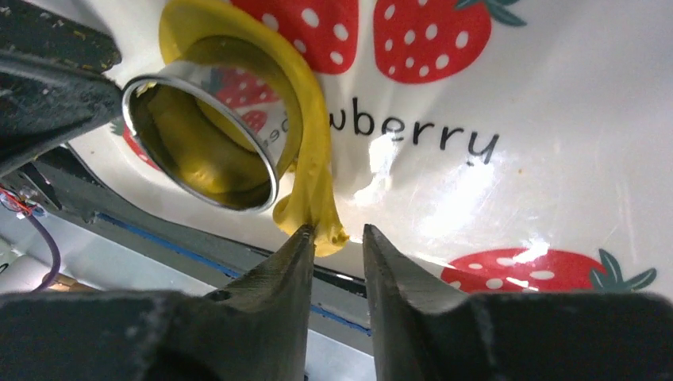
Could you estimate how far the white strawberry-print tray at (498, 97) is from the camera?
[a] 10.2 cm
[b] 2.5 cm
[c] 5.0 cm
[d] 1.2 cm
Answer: a
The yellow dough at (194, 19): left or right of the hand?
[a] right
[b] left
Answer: b
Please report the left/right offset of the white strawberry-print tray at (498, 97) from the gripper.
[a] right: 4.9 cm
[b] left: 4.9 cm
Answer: a
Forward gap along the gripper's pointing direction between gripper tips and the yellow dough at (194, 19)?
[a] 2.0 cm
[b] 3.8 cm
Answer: b
